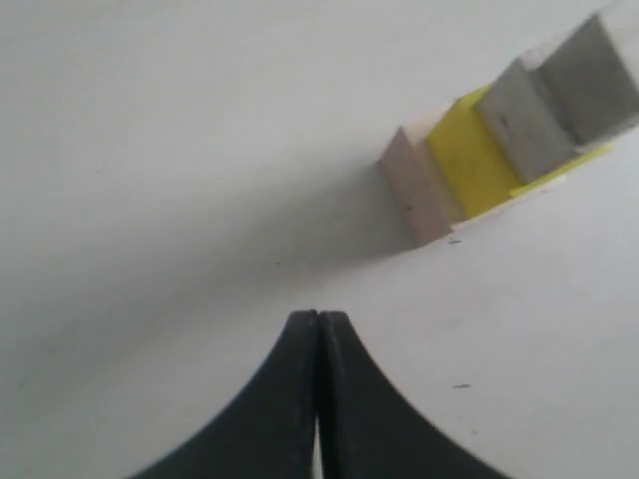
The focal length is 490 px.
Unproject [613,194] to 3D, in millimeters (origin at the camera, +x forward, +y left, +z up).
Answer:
(398, -237, 19)

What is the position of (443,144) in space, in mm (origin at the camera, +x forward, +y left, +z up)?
(287, -74, 43)

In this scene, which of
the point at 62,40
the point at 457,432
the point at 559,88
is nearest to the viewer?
the point at 559,88

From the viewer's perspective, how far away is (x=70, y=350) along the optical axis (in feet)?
1.141

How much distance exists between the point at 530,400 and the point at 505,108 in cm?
24.0

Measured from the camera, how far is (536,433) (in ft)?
1.176

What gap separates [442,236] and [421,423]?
259mm

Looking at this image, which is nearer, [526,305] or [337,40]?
[526,305]

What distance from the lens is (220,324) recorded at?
14.09 inches

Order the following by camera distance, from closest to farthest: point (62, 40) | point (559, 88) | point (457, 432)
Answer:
point (559, 88), point (457, 432), point (62, 40)

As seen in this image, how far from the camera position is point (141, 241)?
36.6 cm

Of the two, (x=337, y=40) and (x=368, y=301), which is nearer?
(x=368, y=301)

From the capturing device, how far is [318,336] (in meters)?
0.101

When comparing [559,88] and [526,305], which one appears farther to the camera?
[526,305]

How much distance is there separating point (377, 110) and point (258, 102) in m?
0.097

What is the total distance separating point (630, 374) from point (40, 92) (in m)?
0.498

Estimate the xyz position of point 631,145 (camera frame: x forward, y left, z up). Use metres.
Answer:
(0.407, -0.257, 0.059)

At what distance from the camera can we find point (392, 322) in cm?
36.6

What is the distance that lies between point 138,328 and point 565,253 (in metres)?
0.327

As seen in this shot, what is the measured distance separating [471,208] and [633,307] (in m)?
0.191

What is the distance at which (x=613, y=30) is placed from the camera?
0.165m

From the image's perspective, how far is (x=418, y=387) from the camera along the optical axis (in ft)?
1.177

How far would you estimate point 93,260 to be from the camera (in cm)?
36.1
